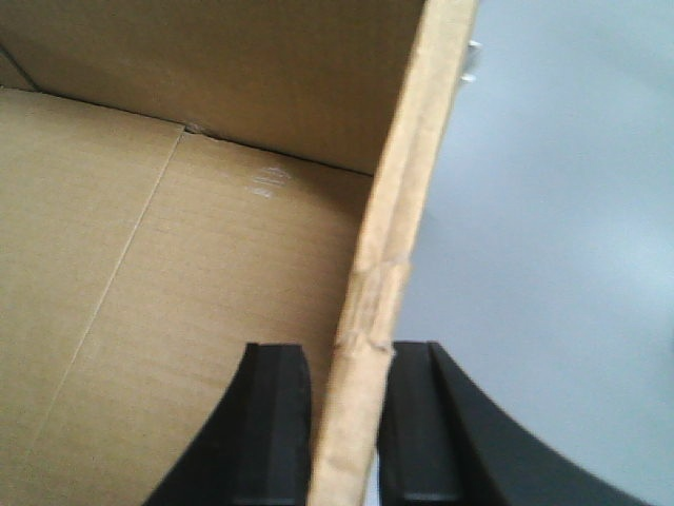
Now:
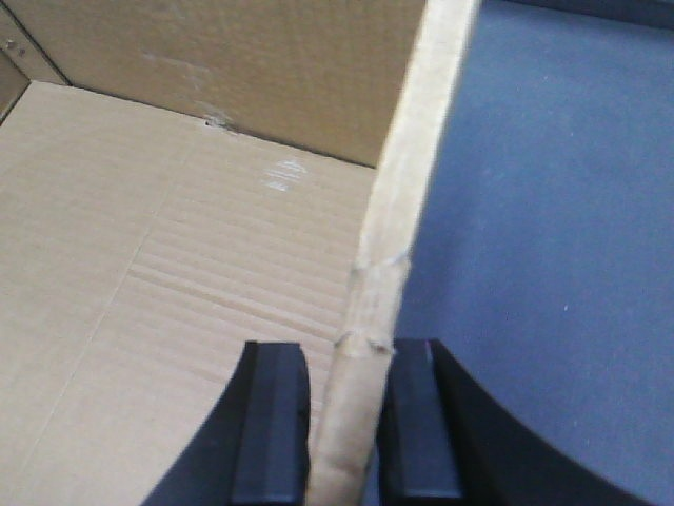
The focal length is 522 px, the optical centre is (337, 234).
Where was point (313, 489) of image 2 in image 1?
moved
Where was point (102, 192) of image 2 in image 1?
[79, 203]
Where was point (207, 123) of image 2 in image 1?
[186, 129]
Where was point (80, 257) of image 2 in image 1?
[60, 271]
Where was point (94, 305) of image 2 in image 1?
[78, 320]
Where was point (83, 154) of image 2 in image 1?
[56, 164]
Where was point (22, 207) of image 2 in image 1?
out of view
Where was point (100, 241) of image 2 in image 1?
[80, 254]
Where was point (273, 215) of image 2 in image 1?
[259, 221]
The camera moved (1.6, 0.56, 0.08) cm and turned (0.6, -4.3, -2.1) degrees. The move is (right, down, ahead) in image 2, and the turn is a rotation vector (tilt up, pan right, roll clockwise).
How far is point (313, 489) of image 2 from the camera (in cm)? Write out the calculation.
Match in image 1: it moved, so can't triangulate
Depth ≈ 8.6 cm
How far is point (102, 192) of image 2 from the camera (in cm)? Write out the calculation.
Match in image 1: (79, 203)
Lens distortion: small
Corrected for the turn = (79, 203) rotated by (-0.6, 4.3, 2.1) degrees = (127, 201)
Parallax in x = 127 − 102 = 25 px
Pixels from centre = 127 − 337 = -210 px
Depth = (focal length × move right − pixels from centre × move ahead) / parallax = (522 × 1.6 − (-210) × 0.08) / 25 = (835.2 − (-16.8)) / 25 = 852 / 25 = 34.1 cm
